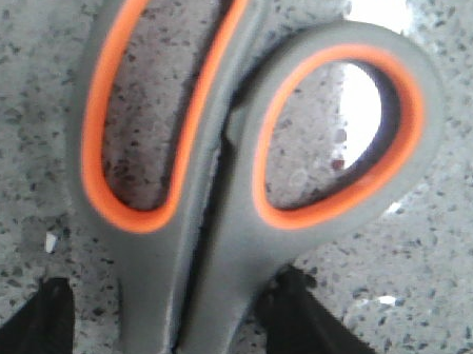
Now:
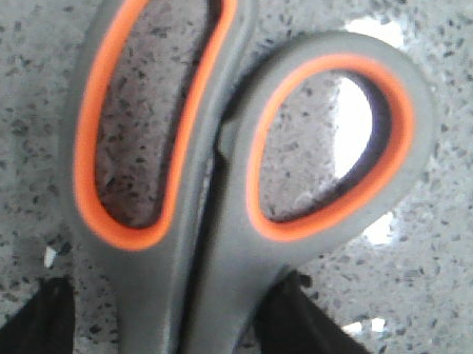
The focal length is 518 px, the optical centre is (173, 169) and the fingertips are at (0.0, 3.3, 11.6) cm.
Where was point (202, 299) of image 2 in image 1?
[205, 283]
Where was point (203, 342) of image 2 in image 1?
[205, 326]
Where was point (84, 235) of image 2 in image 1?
[89, 218]
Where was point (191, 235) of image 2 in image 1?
[196, 219]
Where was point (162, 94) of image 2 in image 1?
[170, 81]
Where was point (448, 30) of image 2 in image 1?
out of view
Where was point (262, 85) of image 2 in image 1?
[273, 74]
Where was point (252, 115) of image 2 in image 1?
[261, 103]
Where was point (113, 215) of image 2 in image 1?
[116, 200]
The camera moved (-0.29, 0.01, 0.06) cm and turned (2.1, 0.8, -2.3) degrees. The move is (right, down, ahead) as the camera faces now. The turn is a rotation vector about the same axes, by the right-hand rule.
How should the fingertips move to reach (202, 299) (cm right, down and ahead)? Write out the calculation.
Same point in image 1: (205, 283)
Lens distortion: small
With the camera's turn undone = (205, 283) rotated by (-2.1, -0.8, 2.3) degrees = (193, 304)
Disparity in x = 193 - 202 = -9 px, too small to triangulate
Depth ~ 12.0 cm
Right of the camera = (x - centre x) * depth / focal length = (202 - 173) * 12.0 / 518 = 0.7 cm
Down from the camera = (y - centre y) * depth / focal length = (299 - 169) * 12.0 / 518 = 3.0 cm
From the fingertips = (right, down, depth) - fingertips = (0.7, 3.0, 12.0) - (0.0, 3.3, 11.6) = (0.7, -0.3, 0.4) cm
Between the fingers? yes
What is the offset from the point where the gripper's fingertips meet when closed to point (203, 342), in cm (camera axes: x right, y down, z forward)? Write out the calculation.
Same point in image 1: (205, 326)
Lens distortion: small
With the camera's turn undone = (205, 326) rotated by (-2.1, -0.8, 2.3) degrees = (191, 348)
Disparity in x = 191 - 203 = -12 px
Pixels from centre = 191 - 173 = 18 px
Depth = (focal length * move right - pixels from centre * move ahead) / disparity = (518 * (-0.29) - 18 * 0.06) / (-12) = (-150.22 - 1.08) / (-12) = -151.3 / (-12) = 12.6 cm
Right of the camera = (x - centre x) * depth / focal length = (203 - 173) * 12.6 / 518 = 0.7 cm
Down from the camera = (y - centre y) * depth / focal length = (342 - 169) * 12.6 / 518 = 4.2 cm
From the fingertips = (right, down, depth) - fingertips = (0.7, 4.2, 12.6) - (0.0, 3.3, 11.6) = (0.7, 0.9, 1.0) cm
Between the fingers? maybe
